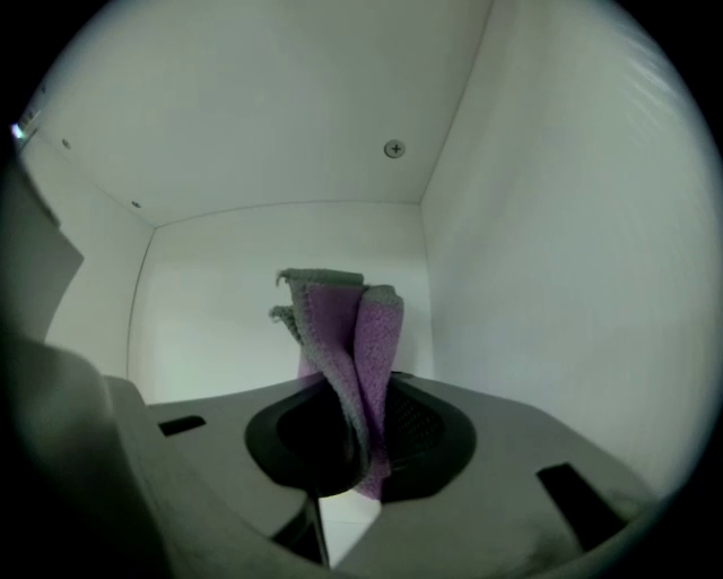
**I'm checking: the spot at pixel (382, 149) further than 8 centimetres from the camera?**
Yes

